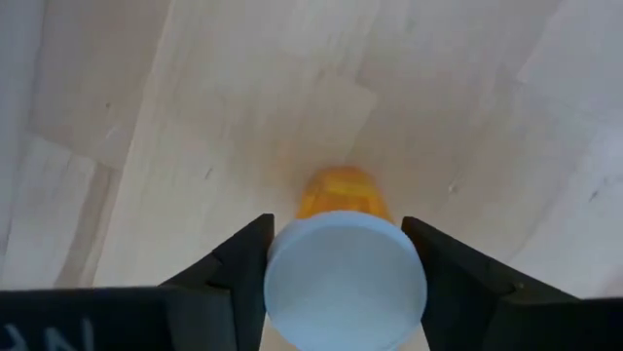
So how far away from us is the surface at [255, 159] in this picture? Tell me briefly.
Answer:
143 millimeters, roughly.
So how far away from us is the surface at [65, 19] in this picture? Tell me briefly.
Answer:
129 millimeters, roughly.
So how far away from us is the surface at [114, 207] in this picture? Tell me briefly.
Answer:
153 millimeters, roughly.
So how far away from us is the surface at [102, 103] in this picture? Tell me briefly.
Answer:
138 millimeters, roughly.
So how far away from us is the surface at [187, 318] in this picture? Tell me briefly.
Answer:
45 millimeters, roughly.
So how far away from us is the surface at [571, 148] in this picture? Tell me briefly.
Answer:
137 millimeters, roughly.
